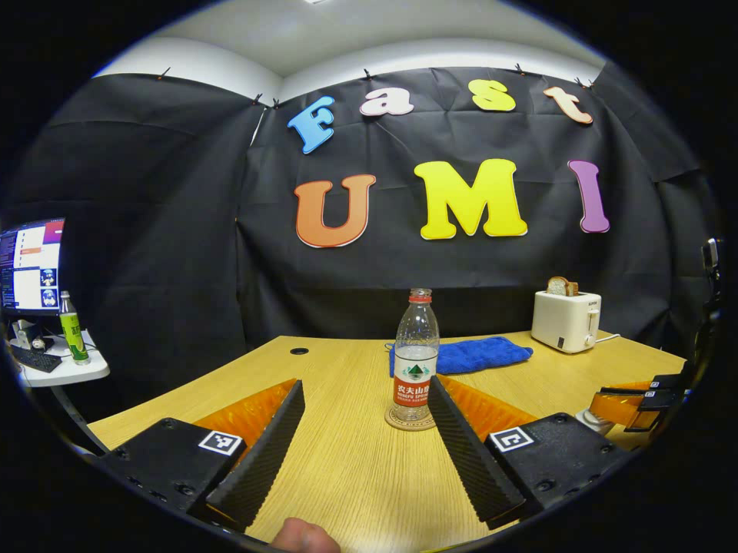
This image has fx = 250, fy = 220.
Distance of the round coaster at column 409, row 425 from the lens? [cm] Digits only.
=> 26.3
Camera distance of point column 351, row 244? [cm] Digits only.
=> 73.9
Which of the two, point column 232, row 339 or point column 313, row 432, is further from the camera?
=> point column 232, row 339
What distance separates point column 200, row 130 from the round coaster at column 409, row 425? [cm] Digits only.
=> 126.6
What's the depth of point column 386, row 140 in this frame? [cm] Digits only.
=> 74.5
